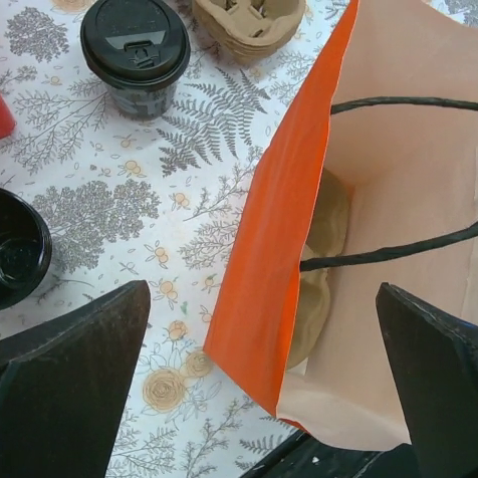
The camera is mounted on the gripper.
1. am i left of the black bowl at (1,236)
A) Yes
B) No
B)
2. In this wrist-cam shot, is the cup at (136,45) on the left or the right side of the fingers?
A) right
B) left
B)
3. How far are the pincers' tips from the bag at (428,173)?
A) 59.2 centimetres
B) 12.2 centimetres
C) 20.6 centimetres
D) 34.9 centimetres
C)
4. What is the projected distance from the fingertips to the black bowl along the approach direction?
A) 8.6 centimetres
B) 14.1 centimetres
B)
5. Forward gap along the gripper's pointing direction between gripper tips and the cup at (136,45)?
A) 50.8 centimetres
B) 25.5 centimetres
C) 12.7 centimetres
B)
